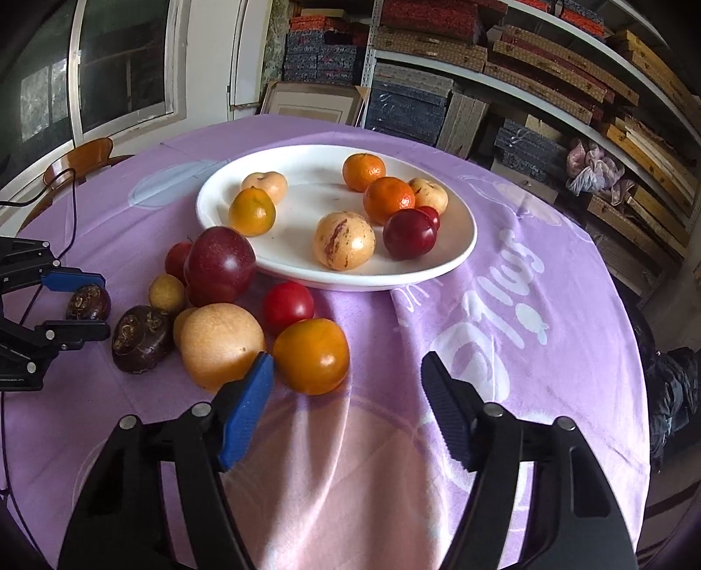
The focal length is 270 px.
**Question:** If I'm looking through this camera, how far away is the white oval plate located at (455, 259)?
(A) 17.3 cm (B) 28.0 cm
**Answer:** A

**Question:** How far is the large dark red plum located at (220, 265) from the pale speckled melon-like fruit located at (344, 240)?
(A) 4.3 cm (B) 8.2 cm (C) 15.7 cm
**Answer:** B

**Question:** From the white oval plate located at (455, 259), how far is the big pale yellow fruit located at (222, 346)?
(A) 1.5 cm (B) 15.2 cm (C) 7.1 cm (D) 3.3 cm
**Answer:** B

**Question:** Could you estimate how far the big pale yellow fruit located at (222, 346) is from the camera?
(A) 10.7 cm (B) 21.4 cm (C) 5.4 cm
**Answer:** A

